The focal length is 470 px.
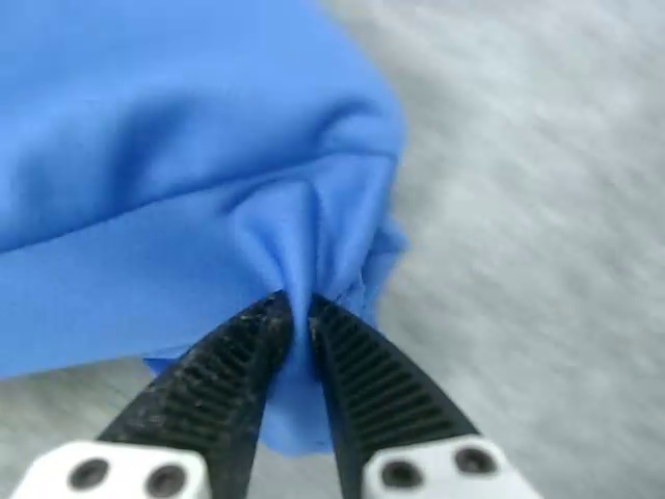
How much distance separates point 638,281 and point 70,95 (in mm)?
181

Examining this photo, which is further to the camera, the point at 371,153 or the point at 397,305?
the point at 397,305

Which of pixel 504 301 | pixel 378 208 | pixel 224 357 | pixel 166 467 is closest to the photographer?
pixel 166 467

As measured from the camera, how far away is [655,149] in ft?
0.469

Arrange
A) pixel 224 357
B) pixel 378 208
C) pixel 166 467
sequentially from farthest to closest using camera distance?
pixel 378 208
pixel 224 357
pixel 166 467

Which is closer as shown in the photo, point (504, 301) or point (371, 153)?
point (371, 153)

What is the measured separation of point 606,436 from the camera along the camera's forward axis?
0.173 m

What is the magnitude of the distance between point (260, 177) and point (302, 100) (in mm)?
25

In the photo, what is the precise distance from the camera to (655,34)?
133 millimetres

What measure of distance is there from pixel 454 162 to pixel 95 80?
104 millimetres

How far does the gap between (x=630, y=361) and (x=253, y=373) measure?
137 millimetres

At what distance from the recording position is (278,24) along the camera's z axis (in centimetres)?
12.5

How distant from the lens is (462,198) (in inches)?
5.78

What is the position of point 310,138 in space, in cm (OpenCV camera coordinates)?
(-0.5, -2.9, 13.3)

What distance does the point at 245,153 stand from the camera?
5.27 inches

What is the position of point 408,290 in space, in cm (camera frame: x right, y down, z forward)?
(2.7, 1.6, 15.6)

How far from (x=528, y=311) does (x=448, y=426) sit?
0.087m

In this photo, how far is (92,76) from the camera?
126 mm

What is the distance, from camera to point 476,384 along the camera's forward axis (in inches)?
6.55

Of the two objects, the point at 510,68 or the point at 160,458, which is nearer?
the point at 160,458

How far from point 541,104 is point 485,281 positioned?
0.056 m

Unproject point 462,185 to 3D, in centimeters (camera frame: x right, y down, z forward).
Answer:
(4.2, -1.8, 14.6)

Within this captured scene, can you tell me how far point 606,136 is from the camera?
0.465 feet
